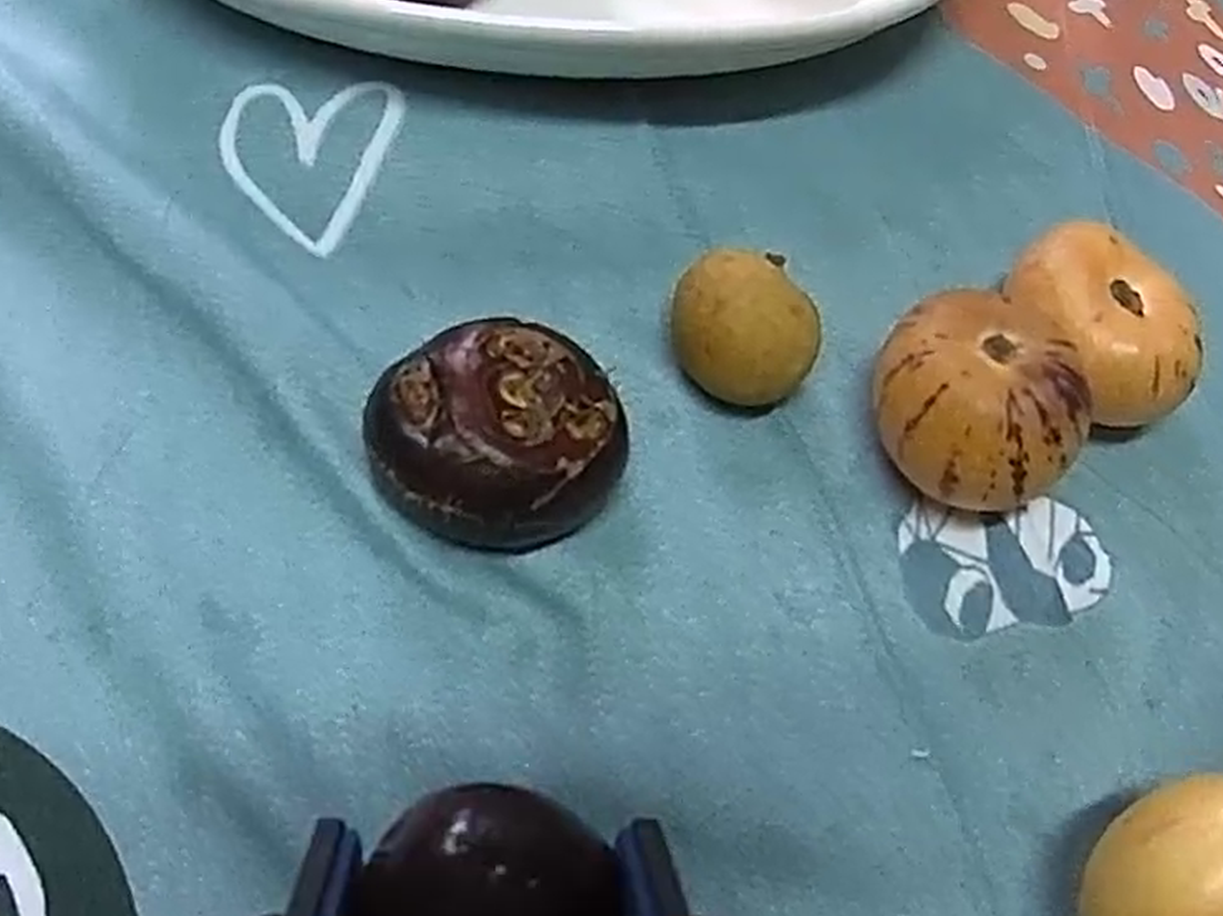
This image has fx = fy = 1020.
Input: Sorting by position in the frame with the highest in the image listed first, which of the small yellow-green fruit located at (744, 332) or the dark purple round fruit located at (486, 885) comes first?
Output: the small yellow-green fruit
Input: Suppose the small yellow-green fruit located at (744, 332) gets packed so it sits right over the dark brown fruit located at (496, 436). In the photo, does the small yellow-green fruit located at (744, 332) move right or left?
Output: left
Input: To help someone find the small yellow-green fruit located at (744, 332), should I tell them to look left of the dark purple round fruit located at (486, 885) in the image?
Output: no
Input: With two side-by-side cameras at this spot, which would have the smaller pixel offset between views: the dark purple round fruit located at (486, 885) or the small yellow-green fruit located at (744, 332)?
Output: the small yellow-green fruit
Input: Would `dist(the dark purple round fruit located at (486, 885)) < dist(the small yellow-green fruit located at (744, 332))` evaluate to true, with dist measured from the camera?
Output: yes
